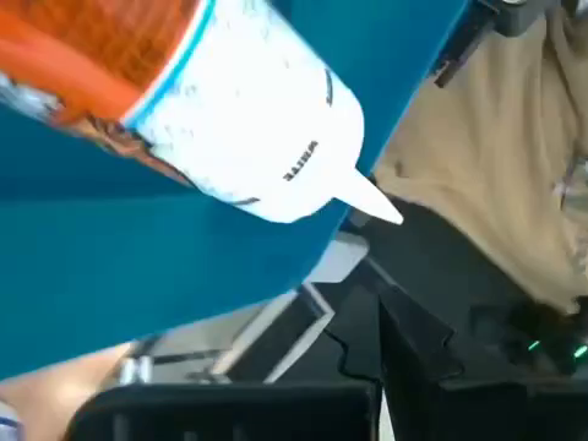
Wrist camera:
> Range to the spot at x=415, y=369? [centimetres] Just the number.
6.5
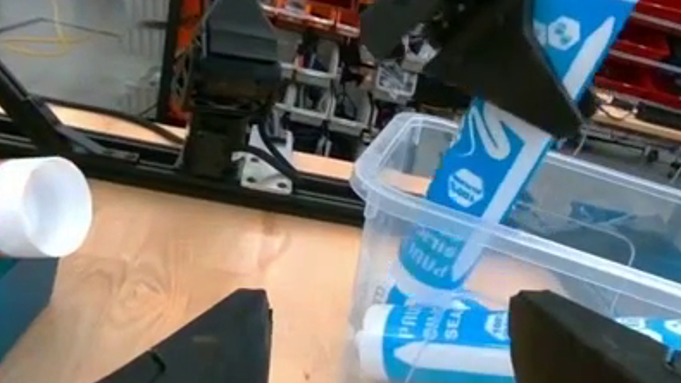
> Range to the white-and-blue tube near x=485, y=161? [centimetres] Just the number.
26.7
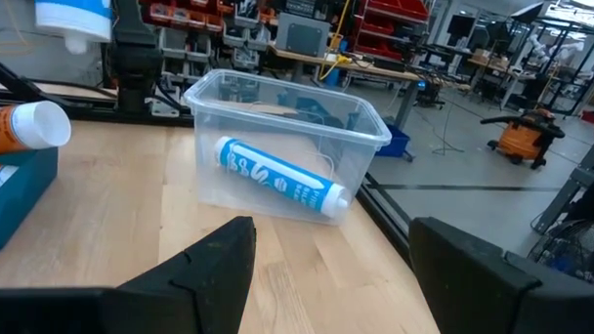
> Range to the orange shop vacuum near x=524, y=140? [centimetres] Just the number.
333.4
